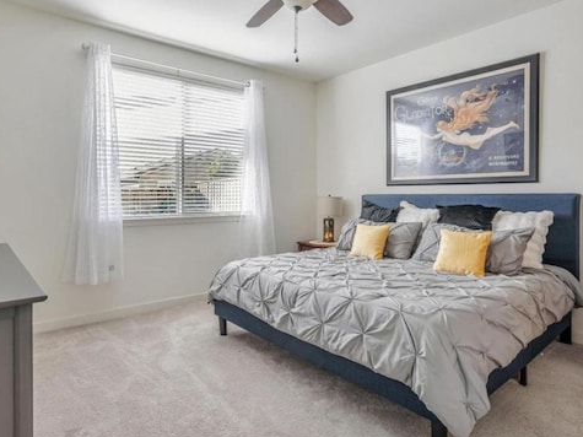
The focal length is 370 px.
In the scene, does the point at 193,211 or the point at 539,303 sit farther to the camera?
the point at 193,211

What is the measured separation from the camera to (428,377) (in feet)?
5.37

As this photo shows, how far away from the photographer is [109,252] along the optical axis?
322 centimetres

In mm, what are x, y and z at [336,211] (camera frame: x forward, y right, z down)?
(4587, 539, -86)

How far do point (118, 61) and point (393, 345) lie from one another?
3327mm

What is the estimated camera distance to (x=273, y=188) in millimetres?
4690

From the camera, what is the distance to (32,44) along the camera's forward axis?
2.89 metres

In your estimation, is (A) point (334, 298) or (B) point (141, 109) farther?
(B) point (141, 109)

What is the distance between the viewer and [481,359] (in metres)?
1.77

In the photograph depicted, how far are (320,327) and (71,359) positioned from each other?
1817mm

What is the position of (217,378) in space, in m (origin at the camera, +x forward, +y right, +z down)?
(2.34, -0.47, 1.02)

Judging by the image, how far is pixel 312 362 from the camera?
233cm

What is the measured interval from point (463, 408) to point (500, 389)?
3.01 feet

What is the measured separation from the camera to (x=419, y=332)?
5.67 feet

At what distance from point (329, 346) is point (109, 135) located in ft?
8.56

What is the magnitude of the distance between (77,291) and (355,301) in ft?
8.33

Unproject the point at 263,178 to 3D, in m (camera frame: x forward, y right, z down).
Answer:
(4.35, -0.34, -0.47)

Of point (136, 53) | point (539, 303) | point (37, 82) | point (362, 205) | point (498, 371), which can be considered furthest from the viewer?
point (362, 205)

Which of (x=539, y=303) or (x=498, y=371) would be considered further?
(x=539, y=303)

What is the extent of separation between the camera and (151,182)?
363cm

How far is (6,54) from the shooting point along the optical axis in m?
2.77

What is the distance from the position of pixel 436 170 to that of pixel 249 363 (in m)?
2.67

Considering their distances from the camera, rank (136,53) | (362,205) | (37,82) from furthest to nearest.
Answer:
(362,205), (136,53), (37,82)
